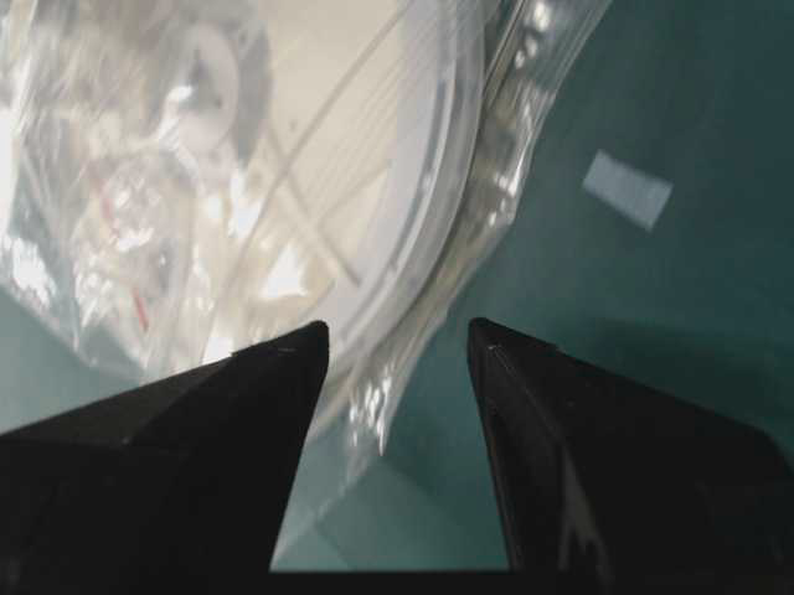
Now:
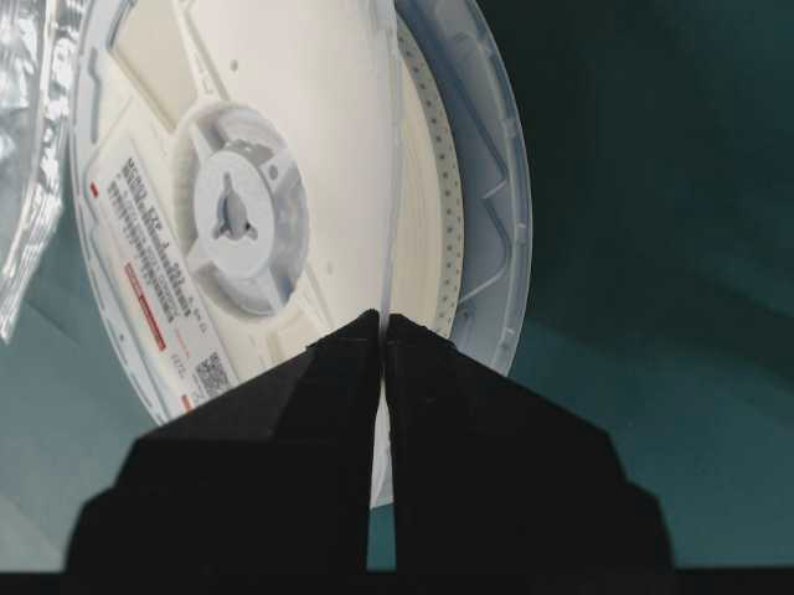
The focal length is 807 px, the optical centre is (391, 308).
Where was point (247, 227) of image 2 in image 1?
moved
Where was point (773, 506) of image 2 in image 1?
out of view
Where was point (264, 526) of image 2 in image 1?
on the gripper
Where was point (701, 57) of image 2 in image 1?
out of view
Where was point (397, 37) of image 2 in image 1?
out of view
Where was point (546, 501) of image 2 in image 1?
on the gripper
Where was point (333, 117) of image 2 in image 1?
out of view
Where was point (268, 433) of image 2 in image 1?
on the gripper
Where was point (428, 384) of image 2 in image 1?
on the gripper
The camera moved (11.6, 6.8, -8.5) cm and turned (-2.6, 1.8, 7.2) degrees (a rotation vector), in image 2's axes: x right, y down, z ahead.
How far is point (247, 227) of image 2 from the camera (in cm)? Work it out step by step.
Match in image 1: it moved, so can't triangulate
Depth ~ 21.3 cm
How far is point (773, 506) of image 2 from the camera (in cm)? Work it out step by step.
Match in image 1: out of view, so can't triangulate
Depth ~ 15.8 cm
